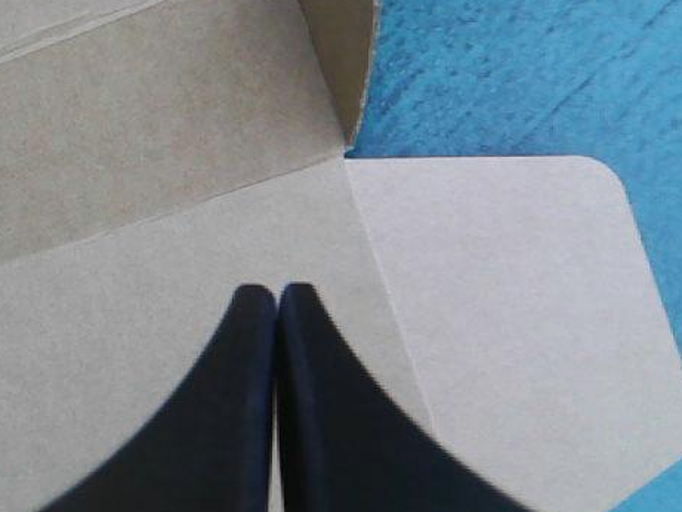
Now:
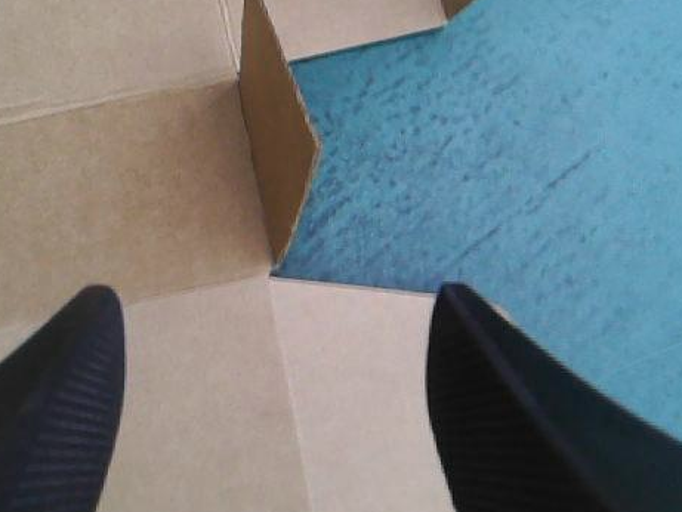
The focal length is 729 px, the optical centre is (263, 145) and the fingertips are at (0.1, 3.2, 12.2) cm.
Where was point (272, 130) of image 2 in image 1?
[328, 2]
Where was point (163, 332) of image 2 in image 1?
[242, 223]
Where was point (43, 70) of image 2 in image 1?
out of view
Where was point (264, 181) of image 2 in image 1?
[326, 62]
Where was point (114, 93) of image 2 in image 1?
out of view
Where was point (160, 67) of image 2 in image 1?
out of view
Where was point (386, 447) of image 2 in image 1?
[487, 310]
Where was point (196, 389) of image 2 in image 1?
[282, 275]
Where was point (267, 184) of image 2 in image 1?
[330, 64]
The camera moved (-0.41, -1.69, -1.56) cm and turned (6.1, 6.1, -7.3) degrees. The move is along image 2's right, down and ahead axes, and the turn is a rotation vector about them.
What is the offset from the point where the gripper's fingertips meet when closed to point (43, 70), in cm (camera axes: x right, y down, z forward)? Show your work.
Match in image 1: out of view, so can't triangulate
Depth by eye ≈ 35.3 cm
Right of the camera = (x − centre x) × depth ÷ focal length = (43 − 263) × 35.3 ÷ 729 = -10.7 cm
Down from the camera = (y − centre y) × depth ÷ focal length = (70 − 145) × 35.3 ÷ 729 = -3.6 cm
Offset = (right, down, depth) − fingertips = (-10.7, -3.6, 35.3) − (0.1, 3.2, 12.2) = (-10.8, -6.8, 23.1) cm
Between the fingers? no
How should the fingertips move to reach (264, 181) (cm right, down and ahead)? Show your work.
Match in image 1: (326, 62)
Lens distortion: small
With the camera's turn undone = (326, 62) rotated by (-6.1, -6.1, 7.3) degrees = (253, 144)
Shift in y = 144 − 181 = -37 px
Pixels from centre = 144 − 145 = -1 px
Depth = (focal length × move down − pixels from centre × move ahead) ÷ shift = (729 × (-1.69) − (-1) × (-1.56)) ÷ (-37) = (-1232.01 − 1.56) ÷ (-37) = -1233.57 ÷ (-37) = 33.3 cm
Right of the camera = (x − centre x) × depth ÷ focal length = (264 − 263) × 33.3 ÷ 729 = 0.0 cm
Down from the camera = (y − centre y) × depth ÷ focal length = (181 − 145) × 33.3 ÷ 729 = 1.6 cm
Offset = (right, down, depth) − fingertips = (0.0, 1.6, 33.3) − (0.1, 3.2, 12.2) = (-0.1, -1.6, 21.1) cm
Between the fingers? no
